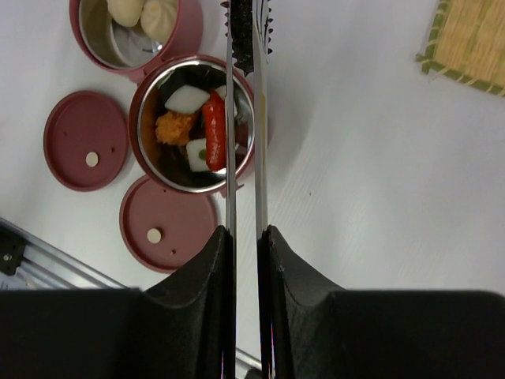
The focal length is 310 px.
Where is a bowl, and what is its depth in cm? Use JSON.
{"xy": [120, 49], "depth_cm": 41.1}
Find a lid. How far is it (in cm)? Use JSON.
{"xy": [87, 145], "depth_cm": 44.7}
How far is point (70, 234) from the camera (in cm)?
48.0
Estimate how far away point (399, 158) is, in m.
0.36
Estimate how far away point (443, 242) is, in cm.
35.8
